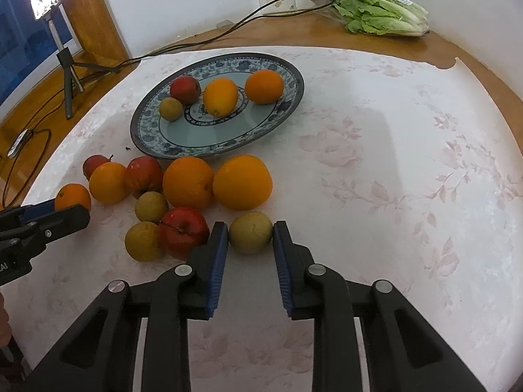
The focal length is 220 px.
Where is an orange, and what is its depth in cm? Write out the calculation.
Pixel: (242, 183)
Edge pixels: (215, 196), (268, 170)
Size in the image = √((268 - 215)² + (196 - 170)²) = 59 px
Actual size ≈ 3.4 cm
Distance = focal length · actual size / size in the image = 220 · 3.4 / 59 = 12.7 cm
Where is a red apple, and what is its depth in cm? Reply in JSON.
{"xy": [183, 228], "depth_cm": 11.2}
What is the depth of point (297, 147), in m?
0.168
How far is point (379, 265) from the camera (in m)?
0.104
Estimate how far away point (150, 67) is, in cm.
34.6
